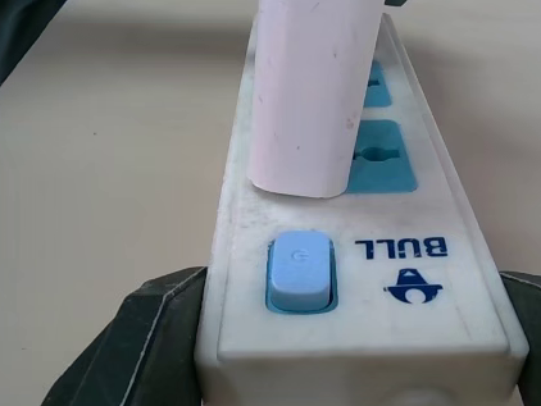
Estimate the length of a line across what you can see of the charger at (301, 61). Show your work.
True span ≈ 2.1 cm
Edge pixels: (255, 57), (371, 68)
Span in the image = √((371 - 255)² + (68 - 57)²) = 117 px
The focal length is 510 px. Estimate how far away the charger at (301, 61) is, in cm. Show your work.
Depth = focal length · true span / span in the image = 510 · 2.1 / 117 = 9.2 cm
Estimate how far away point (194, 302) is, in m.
0.088
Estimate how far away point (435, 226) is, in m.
0.103
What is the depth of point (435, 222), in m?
0.103
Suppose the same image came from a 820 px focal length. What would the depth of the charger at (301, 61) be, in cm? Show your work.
Depth = focal length · true span / span in the image = 820 · 2.1 / 117 = 14.7 cm
